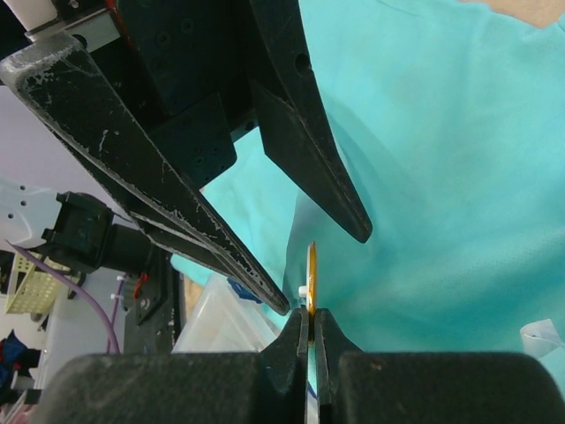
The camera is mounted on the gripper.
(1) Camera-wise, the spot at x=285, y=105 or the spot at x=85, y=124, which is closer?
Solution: the spot at x=85, y=124
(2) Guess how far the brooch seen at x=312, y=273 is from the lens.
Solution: approximately 5.9 inches
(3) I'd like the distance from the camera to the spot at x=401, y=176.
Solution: approximately 10.4 inches
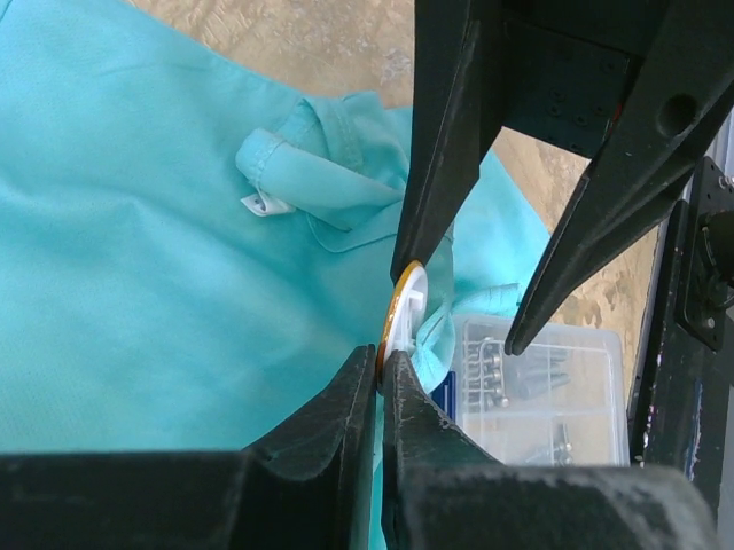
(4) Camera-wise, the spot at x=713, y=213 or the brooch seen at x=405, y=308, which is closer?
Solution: the brooch seen at x=405, y=308
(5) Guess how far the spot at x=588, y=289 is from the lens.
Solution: approximately 14.3 inches
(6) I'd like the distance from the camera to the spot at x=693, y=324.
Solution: approximately 16.4 inches
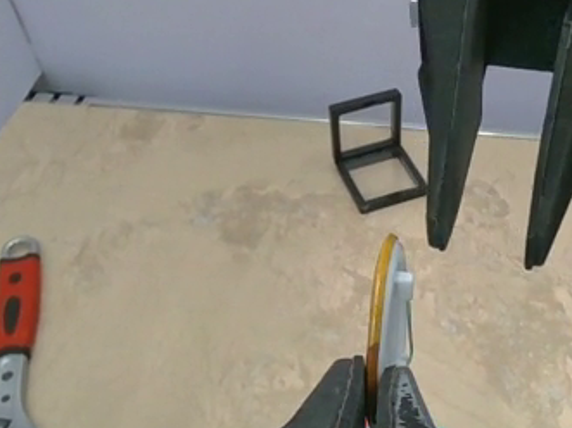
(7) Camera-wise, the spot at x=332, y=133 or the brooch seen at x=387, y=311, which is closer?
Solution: the brooch seen at x=387, y=311
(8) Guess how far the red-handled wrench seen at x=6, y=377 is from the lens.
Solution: approximately 24.0 inches
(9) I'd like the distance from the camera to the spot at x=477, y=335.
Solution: approximately 23.0 inches
